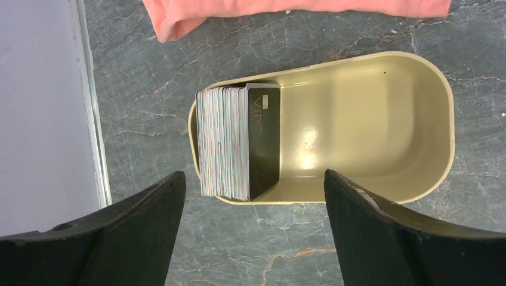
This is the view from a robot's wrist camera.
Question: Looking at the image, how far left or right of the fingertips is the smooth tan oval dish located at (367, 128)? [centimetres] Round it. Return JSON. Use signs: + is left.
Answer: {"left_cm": -9}

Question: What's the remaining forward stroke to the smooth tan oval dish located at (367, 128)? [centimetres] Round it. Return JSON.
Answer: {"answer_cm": 6}

